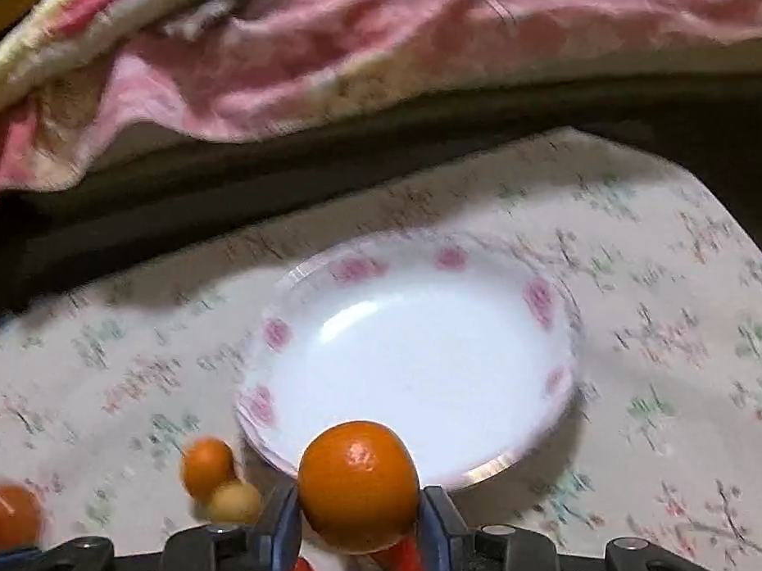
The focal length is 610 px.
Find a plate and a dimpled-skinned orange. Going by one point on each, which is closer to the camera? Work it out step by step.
Plate: at (540, 296), depth ≈ 32.0 cm
Dimpled-skinned orange: at (360, 483), depth ≈ 13.3 cm
Depths: 13.3 < 32.0
Closer: dimpled-skinned orange
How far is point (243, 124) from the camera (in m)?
0.385
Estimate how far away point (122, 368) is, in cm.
39.2
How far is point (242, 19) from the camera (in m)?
0.372
